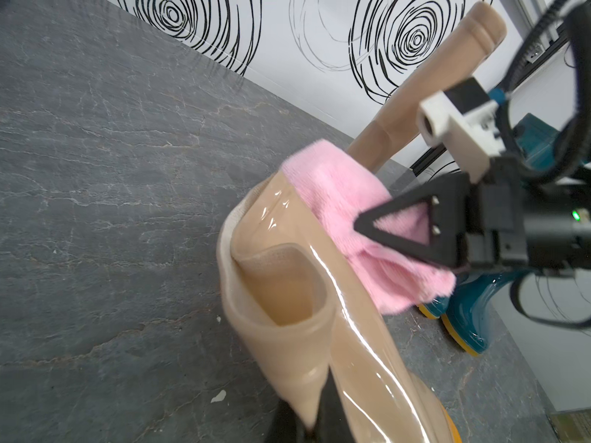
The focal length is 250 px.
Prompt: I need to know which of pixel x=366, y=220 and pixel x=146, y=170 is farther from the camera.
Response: pixel x=146, y=170

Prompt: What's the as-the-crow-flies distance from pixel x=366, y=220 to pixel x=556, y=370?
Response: 0.64 m

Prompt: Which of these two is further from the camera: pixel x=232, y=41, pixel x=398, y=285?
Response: pixel x=232, y=41

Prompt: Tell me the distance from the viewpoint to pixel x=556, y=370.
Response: 0.48 m

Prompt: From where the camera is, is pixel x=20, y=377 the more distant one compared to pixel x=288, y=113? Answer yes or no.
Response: no

